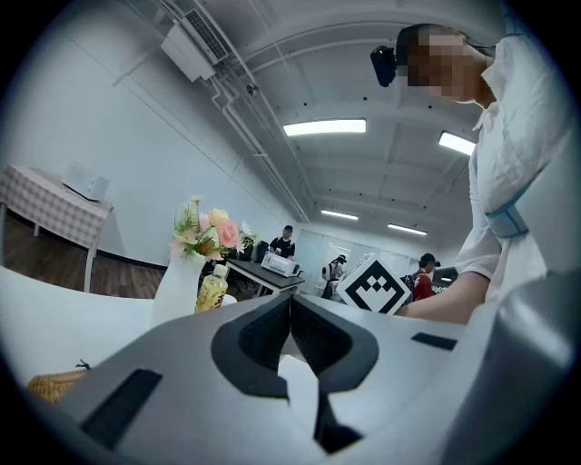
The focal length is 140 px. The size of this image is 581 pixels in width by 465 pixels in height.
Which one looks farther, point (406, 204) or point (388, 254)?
point (388, 254)

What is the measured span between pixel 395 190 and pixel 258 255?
4.28 m

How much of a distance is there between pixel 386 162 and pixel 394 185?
94.7cm

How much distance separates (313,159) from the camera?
348.6 cm

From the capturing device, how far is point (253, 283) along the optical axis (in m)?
3.41

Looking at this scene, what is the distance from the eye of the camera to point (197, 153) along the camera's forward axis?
74.87 inches

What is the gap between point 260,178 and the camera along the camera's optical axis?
3.40 meters

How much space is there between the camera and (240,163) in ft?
8.92

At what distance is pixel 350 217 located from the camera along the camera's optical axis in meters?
4.01

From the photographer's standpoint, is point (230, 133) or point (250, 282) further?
point (250, 282)

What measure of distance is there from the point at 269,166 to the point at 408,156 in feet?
10.05

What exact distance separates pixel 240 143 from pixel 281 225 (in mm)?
2917

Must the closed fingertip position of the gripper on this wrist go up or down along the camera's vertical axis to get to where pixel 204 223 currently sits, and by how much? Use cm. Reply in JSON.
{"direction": "up", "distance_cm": 6.3}

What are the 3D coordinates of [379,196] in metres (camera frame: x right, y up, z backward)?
(2.801, 1.024, -3.794)

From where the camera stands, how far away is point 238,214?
301.6 centimetres

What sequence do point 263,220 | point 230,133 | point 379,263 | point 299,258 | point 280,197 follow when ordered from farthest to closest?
point 299,258, point 280,197, point 263,220, point 230,133, point 379,263

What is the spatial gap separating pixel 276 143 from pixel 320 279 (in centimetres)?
436.2

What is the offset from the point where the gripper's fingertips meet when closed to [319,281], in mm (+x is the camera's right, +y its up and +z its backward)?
(1014, -1758, -4378)

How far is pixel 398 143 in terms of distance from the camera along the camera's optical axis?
2007 millimetres

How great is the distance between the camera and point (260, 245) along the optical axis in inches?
148.96

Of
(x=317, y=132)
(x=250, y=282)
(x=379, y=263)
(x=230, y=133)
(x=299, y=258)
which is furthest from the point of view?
(x=299, y=258)

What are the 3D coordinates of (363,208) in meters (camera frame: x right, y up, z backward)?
(2.679, 0.756, -4.582)

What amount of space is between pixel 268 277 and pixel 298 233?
429.7 cm

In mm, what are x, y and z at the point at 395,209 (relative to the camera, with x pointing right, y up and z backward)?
(3271, 618, -3608)

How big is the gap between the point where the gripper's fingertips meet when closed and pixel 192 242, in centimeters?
19.8

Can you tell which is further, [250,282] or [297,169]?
[297,169]

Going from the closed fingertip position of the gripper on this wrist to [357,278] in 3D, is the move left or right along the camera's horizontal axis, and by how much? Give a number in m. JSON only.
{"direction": "right", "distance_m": 0.062}
